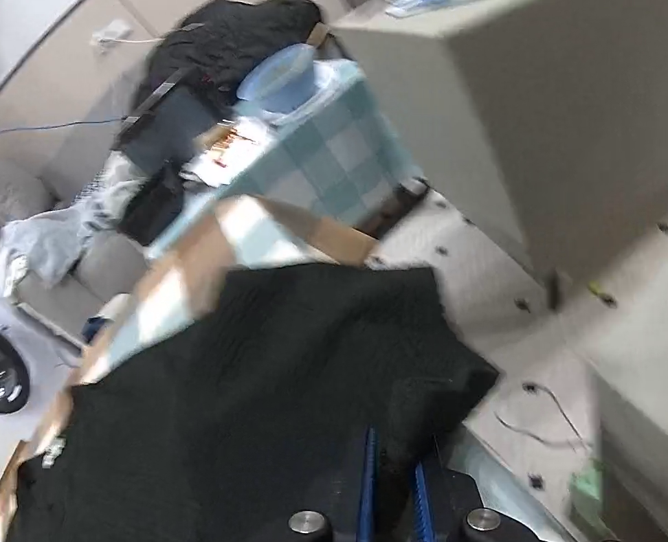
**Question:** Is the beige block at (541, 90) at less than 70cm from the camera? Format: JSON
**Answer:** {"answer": true}

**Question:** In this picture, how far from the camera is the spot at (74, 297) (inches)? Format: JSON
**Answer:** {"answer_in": 56.7}

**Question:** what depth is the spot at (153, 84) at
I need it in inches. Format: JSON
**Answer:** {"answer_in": 57.8}

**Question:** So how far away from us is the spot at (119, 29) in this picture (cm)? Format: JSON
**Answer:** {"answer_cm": 186.8}

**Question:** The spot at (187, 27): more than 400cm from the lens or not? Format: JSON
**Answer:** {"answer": false}

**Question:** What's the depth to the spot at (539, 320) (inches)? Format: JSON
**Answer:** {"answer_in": 23.8}

